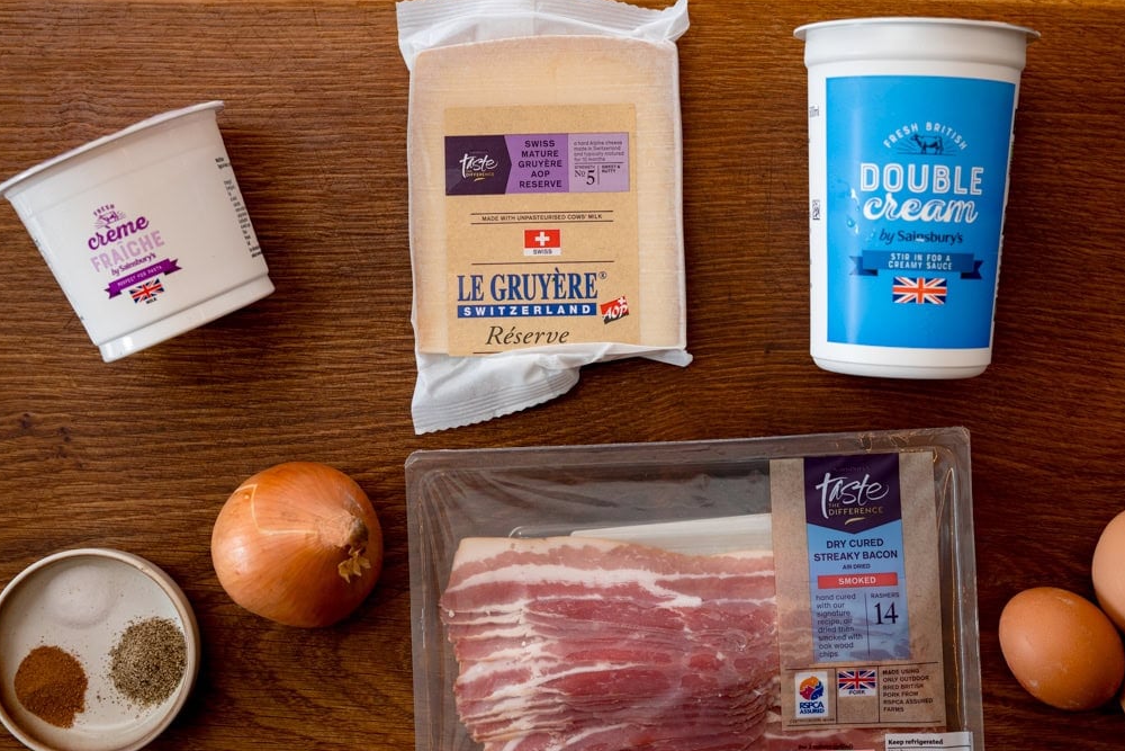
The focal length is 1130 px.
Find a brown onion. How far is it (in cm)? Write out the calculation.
Pixel: (297, 544)
Endpoints: (210, 534), (383, 554)
Span in pixels = √((383 - 210)² + (554 - 534)²) = 174 px
Physical span ≈ 7.0 cm
Depth = focal length × physical span / span in pixels = 1130 × 7.0 / 174 = 45.5 cm
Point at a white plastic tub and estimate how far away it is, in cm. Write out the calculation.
Pixel: (908, 190)
Endpoints: (897, 374), (918, 18)
Span in pixels = √((918 - 897)² + (374 - 18)²) = 357 px
Physical span ≈ 13.6 cm
Depth = focal length × physical span / span in pixels = 1130 × 13.6 / 357 = 43.0 cm
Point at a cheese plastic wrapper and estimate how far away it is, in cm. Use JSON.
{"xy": [539, 196], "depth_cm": 48.2}
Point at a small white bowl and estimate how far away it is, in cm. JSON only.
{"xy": [87, 632], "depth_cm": 48.2}
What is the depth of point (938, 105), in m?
0.421
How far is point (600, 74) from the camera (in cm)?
48.2
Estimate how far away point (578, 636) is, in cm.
47.8
